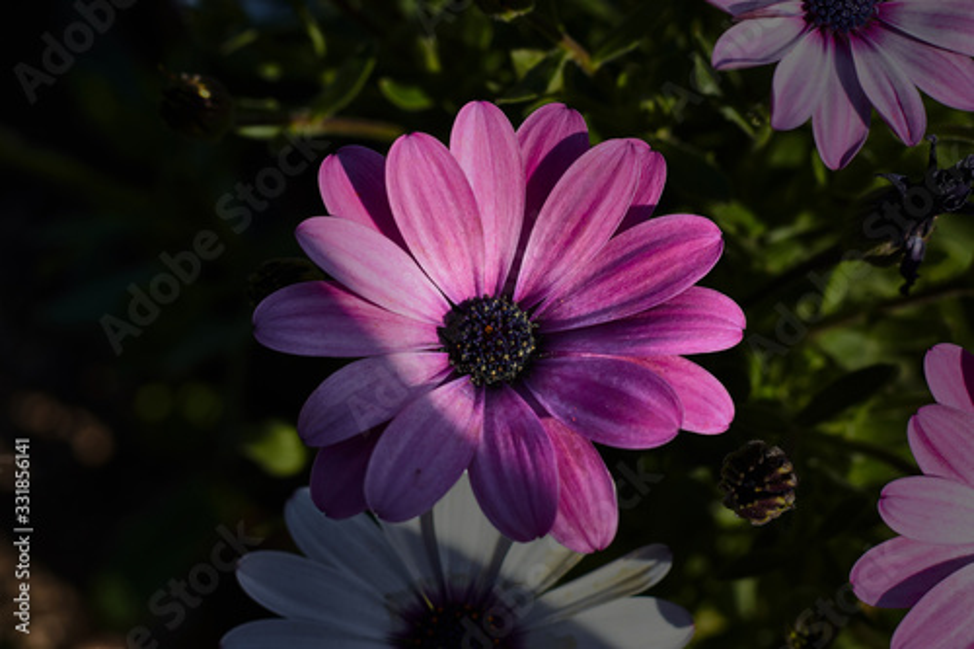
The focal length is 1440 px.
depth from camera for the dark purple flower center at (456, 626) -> ~8.1 inches.
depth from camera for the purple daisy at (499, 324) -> ~7.7 inches.
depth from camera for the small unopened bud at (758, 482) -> ~7.2 inches.
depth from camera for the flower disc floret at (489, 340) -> ~7.5 inches.
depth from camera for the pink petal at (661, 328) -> ~7.1 inches.
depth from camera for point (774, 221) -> ~9.5 inches.
